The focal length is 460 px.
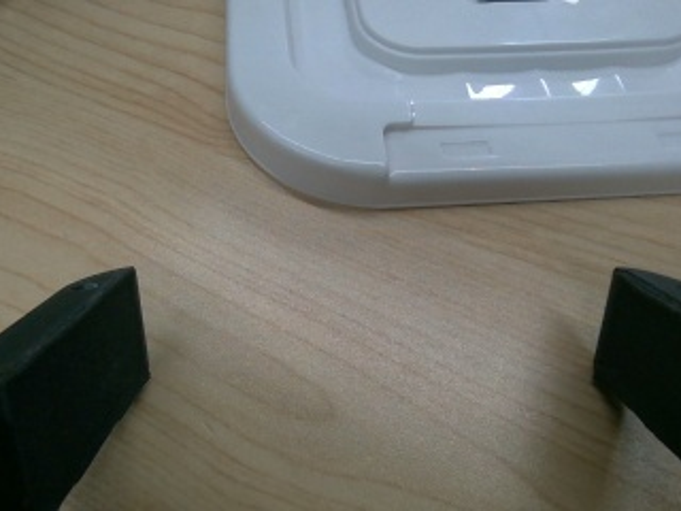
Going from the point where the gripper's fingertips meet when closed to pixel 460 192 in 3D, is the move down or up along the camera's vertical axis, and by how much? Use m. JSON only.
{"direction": "up", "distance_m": 0.021}

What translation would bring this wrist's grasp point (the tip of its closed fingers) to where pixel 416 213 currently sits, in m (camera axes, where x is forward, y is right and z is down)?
(0.000, 0.012, -0.017)

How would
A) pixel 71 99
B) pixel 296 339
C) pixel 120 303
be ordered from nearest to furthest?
pixel 120 303
pixel 296 339
pixel 71 99

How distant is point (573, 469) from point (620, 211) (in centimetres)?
6.2

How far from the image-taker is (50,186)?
114 millimetres

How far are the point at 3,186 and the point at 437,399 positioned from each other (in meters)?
0.12

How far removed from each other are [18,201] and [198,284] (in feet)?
0.17

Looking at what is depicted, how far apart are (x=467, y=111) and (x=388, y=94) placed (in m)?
0.02

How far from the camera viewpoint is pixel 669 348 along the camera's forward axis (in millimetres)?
69

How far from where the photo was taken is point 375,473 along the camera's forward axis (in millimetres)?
87

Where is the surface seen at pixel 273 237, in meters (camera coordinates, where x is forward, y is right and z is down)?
(0.109, -0.016, -0.004)

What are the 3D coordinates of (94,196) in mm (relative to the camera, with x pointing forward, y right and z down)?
(113, -61, -15)

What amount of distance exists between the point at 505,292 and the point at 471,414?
1.11 inches

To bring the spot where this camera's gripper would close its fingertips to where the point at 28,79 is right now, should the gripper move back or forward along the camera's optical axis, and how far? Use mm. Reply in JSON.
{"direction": "forward", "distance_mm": 19}

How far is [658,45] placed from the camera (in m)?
0.13

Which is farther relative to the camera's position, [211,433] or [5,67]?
[5,67]

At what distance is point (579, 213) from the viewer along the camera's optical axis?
0.373 feet

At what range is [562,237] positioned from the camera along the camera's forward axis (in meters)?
0.11

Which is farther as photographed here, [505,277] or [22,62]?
[22,62]

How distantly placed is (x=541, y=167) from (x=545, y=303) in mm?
32

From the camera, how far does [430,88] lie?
0.12m

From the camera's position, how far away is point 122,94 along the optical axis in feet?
0.42

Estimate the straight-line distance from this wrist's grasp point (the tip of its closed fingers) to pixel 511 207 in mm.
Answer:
40

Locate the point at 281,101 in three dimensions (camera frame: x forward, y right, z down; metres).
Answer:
(0.112, -0.014, -0.038)

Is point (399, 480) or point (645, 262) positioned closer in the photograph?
point (399, 480)

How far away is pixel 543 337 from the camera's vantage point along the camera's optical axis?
9.9 cm

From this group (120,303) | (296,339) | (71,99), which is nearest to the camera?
(120,303)
